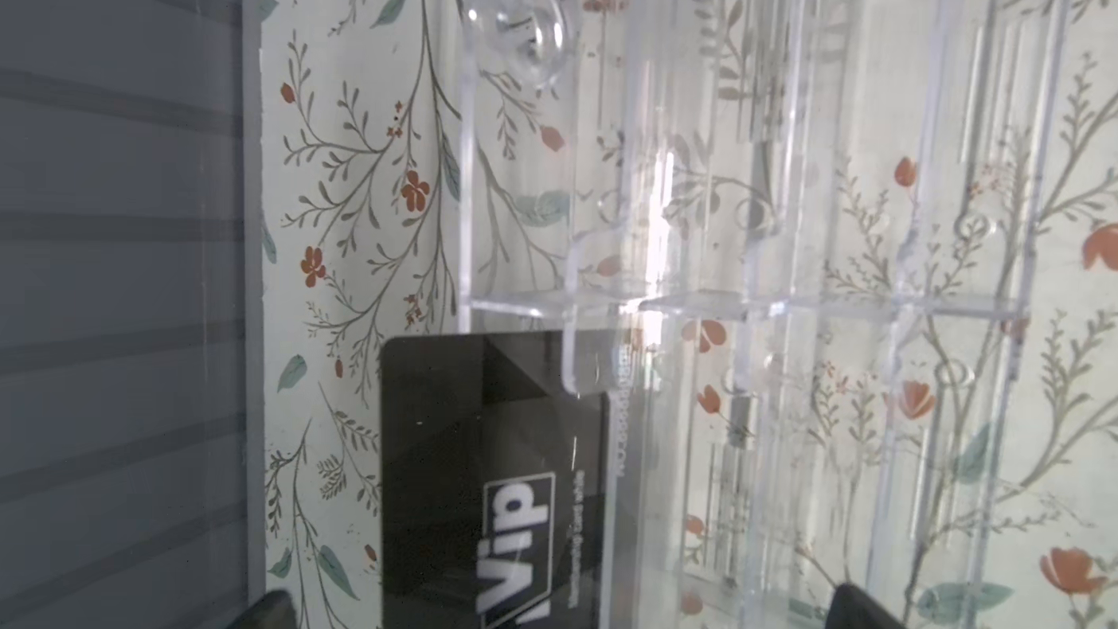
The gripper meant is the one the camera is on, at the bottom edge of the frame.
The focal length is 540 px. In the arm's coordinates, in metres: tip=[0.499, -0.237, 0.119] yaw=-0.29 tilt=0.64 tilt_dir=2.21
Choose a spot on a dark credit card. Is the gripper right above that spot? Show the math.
Dark credit card: pixel (493, 470)
Spot straight below the gripper: (711, 441)
Offset right in the picture ≈ -0.016 m
Offset up in the picture ≈ 0.020 m (as if seen from straight overhead; perspective puts the point's pixel below the landing spot)
Picture right, in the arm's axes = (cos(yaw), sin(yaw)) = (cos(-0.29), sin(-0.29)) = (0.958, -0.286)
Picture up, in the arm's axes = (-sin(yaw), cos(yaw)) = (0.286, 0.958)
Move = offset right × picture right + offset up × picture up = -0.016 × (0.958, -0.286) + 0.020 × (0.286, 0.958) = (-0.010, 0.024) m
New position = tip + move = (0.499, -0.237) + (-0.010, 0.024) = (0.489, -0.213) m
Length of the move = √((-0.010)² + 0.024²) = 0.026 m
Lined up (within 0.02 m)? 0.026 ≥ 0.02, so no
